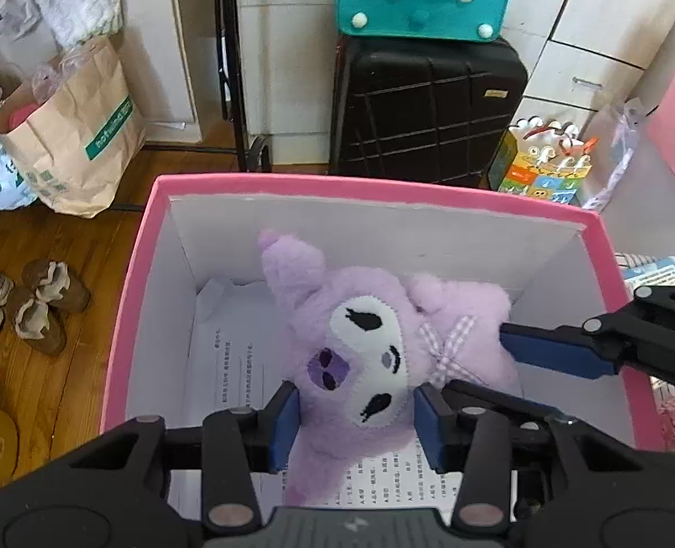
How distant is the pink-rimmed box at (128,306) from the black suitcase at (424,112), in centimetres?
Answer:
I'd say 69.4 cm.
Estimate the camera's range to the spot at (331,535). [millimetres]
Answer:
The camera is 51 mm from the spot at (331,535).
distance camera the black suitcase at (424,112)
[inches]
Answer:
Its depth is about 28.2 in.
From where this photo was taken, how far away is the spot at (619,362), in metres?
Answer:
Somewhere near 0.125 m.
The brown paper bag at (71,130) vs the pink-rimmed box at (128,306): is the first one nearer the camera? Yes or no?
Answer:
No
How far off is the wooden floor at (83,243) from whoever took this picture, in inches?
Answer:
Depth: 38.1 in.
